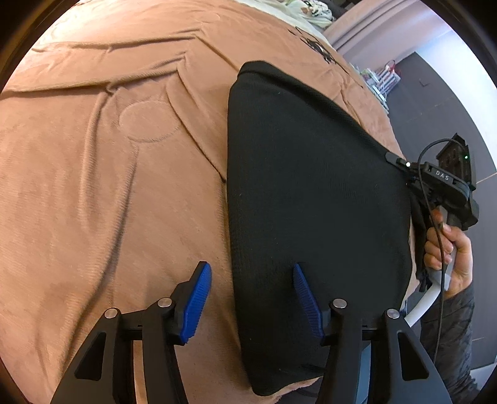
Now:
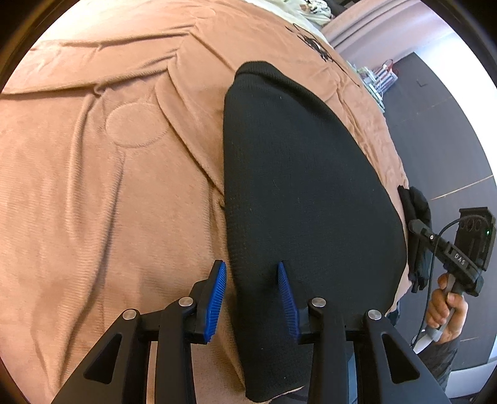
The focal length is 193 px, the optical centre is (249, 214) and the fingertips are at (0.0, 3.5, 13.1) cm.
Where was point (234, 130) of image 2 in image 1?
[238, 126]
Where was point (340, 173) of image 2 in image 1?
[346, 169]
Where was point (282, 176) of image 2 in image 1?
[289, 170]
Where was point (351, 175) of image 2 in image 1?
[357, 171]
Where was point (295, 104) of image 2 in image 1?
[301, 103]
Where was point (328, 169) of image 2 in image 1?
[335, 165]
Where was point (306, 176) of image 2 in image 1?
[313, 170]
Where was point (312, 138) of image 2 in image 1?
[318, 135]
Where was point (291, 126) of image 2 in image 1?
[298, 124]
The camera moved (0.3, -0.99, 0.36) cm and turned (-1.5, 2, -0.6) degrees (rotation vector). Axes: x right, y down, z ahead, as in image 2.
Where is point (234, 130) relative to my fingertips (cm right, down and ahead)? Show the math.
In image 1: (238, 126)
Lens distortion: too large to triangulate
Estimated depth: about 13.6 cm
Right of the camera: about -1.1 cm
Down from the camera: about -6.4 cm
From the fingertips = (right, down, depth) - fingertips = (-1.1, -6.4, 13.6) - (0.0, 3.5, 13.1) = (-1.1, -9.9, 0.5) cm
If I closed now, would that point be between the fingertips? no
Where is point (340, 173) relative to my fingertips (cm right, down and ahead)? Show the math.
In image 1: (346, 169)
Lens distortion: too large to triangulate
Estimated depth: about 19.3 cm
Right of the camera: about 10.1 cm
Down from the camera: about -4.5 cm
From the fingertips = (right, down, depth) - fingertips = (10.1, -4.5, 19.3) - (0.0, 3.5, 13.1) = (10.1, -8.0, 6.2) cm
If I closed now, would that point be between the fingertips? no
